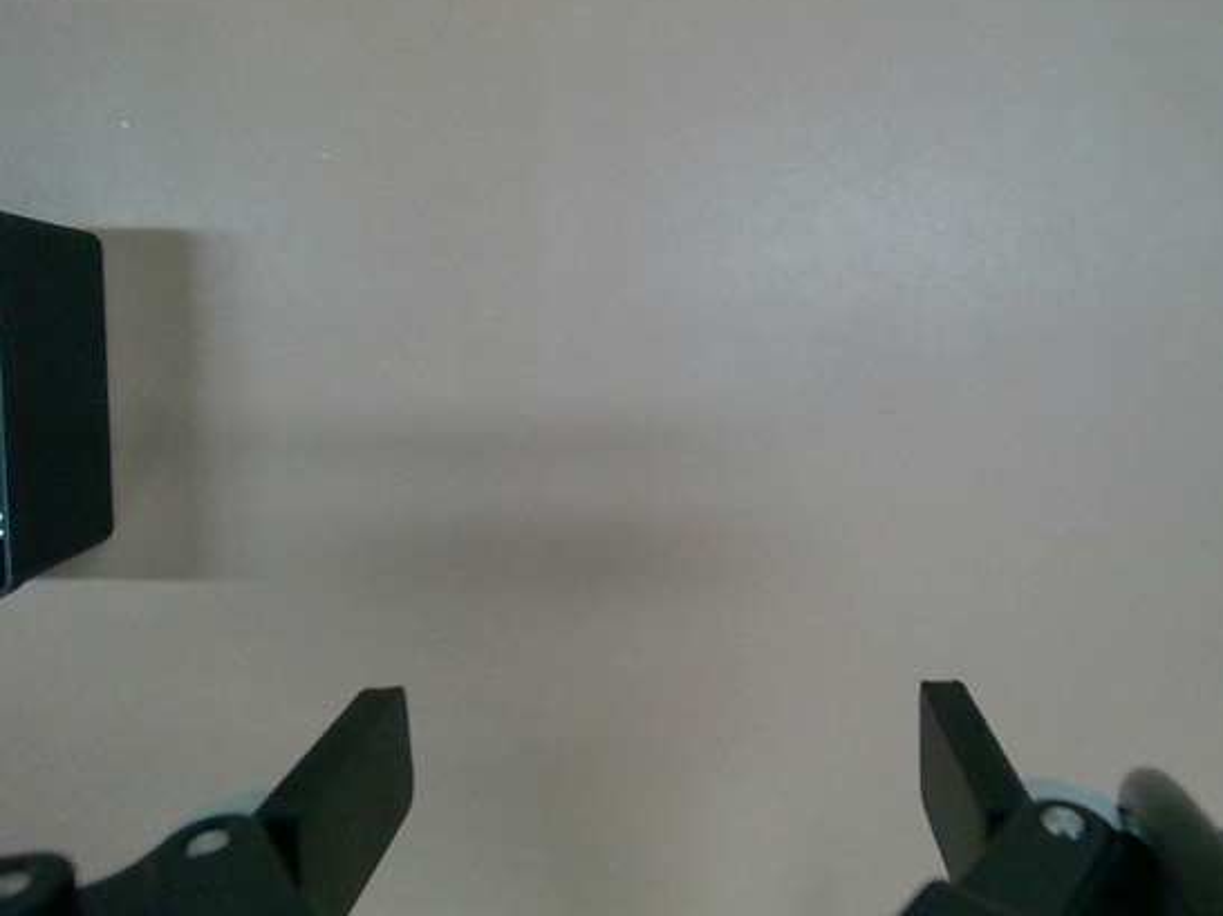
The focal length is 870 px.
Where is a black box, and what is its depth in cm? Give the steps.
Location: (57, 502)
Opposite edges: (57, 227), (57, 563)
Apparent size = 563 − 227 = 336 px
True size ≈ 21.7 cm
Distance = focal length × true size ÷ apparent size = 870 × 21.7 ÷ 336 = 56.2 cm
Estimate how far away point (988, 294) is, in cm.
60.0
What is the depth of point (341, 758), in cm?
12.5
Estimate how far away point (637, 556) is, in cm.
62.0
